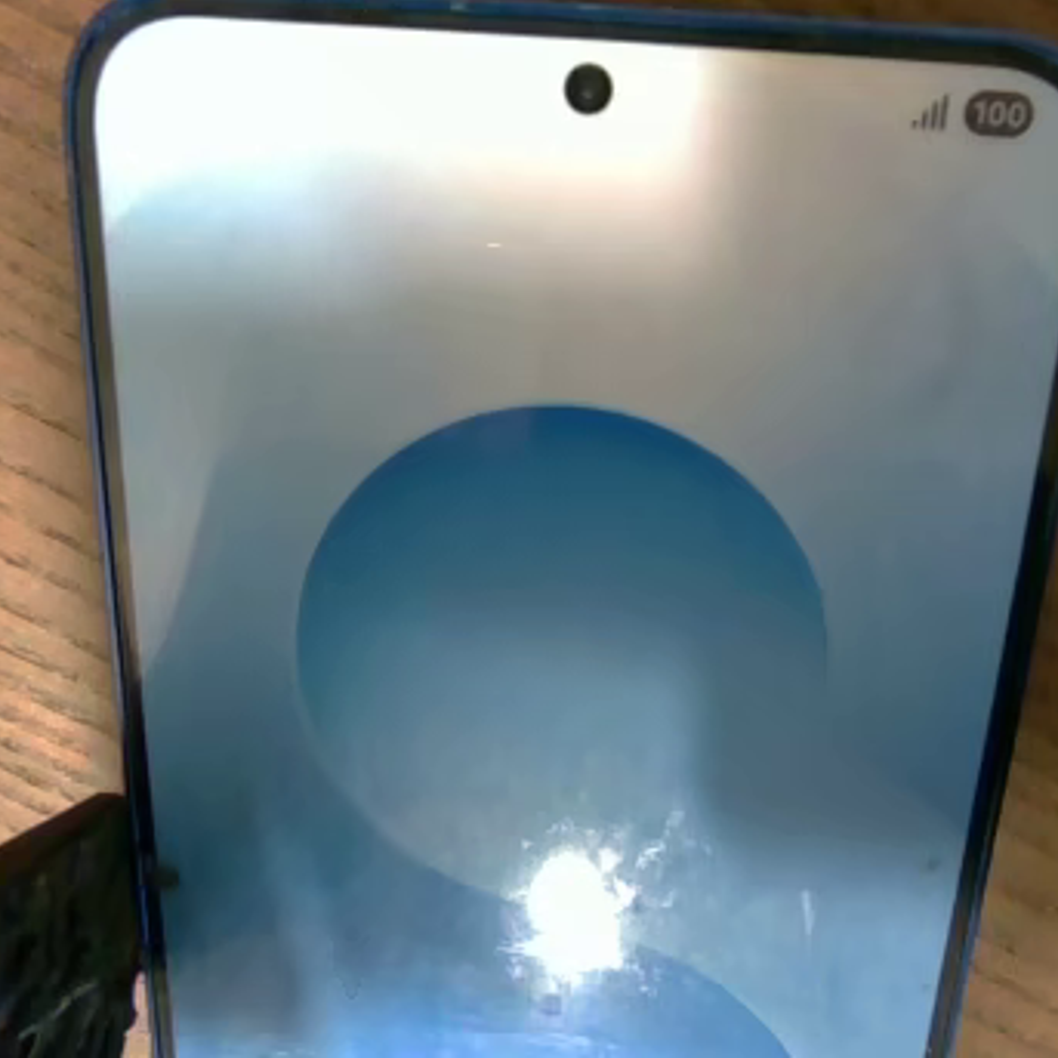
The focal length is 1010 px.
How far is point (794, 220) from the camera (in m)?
0.076
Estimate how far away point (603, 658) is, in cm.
8.7
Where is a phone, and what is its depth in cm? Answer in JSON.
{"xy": [593, 291], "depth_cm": 7.8}
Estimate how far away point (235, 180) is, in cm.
7.6
